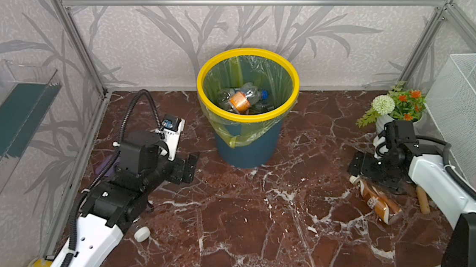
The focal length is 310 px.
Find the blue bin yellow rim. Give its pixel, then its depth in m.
(245, 141), 0.825 m
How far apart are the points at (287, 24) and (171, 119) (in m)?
0.622
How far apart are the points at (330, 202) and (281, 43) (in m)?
0.572
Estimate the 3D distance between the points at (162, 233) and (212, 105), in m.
0.398
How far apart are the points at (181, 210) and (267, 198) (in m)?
0.260
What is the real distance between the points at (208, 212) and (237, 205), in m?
0.089
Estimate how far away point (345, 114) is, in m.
1.164
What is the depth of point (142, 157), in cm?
54.4
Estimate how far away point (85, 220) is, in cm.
48.5
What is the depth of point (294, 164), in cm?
102.8
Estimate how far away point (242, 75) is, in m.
0.976
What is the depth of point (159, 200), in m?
0.942
